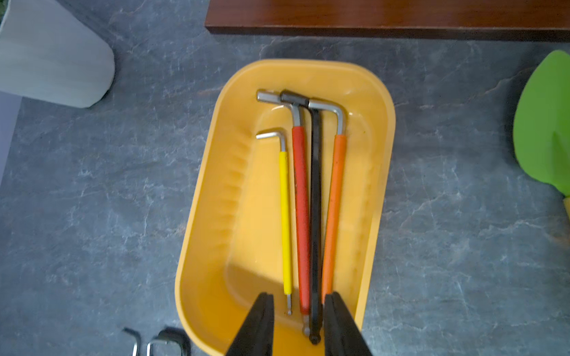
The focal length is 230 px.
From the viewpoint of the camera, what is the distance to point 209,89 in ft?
1.014

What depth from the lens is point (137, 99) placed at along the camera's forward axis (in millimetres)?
348

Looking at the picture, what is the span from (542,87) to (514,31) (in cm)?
5.4

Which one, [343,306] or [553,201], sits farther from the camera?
[553,201]

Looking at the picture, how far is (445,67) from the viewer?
22.1 centimetres

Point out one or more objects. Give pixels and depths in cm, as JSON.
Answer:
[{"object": "yellow storage box", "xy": [201, 226], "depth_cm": 22.6}]

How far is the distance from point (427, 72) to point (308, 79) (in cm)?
12.3

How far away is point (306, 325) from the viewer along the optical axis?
0.739 ft

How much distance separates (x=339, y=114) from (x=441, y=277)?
17.2cm

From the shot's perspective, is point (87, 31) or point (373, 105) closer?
point (373, 105)

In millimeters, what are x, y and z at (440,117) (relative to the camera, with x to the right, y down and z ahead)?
(152, -55, 218)

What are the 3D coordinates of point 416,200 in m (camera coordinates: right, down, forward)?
(0.128, 0.020, 0.216)

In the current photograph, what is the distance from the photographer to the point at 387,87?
0.236 m

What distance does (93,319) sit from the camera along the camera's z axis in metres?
0.326

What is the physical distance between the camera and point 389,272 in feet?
0.712

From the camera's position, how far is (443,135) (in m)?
0.215

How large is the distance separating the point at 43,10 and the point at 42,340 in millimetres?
416

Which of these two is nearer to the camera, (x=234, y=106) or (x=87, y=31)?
(x=234, y=106)
